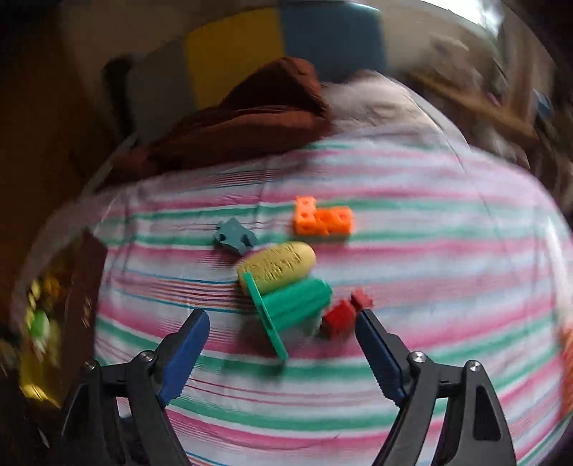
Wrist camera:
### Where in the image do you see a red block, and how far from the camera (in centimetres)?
340,317, 15 centimeters

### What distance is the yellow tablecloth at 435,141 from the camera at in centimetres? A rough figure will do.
I can't tell, because I don't see any yellow tablecloth.

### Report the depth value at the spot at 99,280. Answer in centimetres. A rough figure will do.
The z-distance from the camera to the spot at 99,280 is 25 centimeters.

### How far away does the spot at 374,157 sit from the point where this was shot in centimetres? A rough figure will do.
The camera sees the spot at 374,157 at a depth of 30 centimeters.

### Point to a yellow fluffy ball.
The camera can't see the yellow fluffy ball from here.

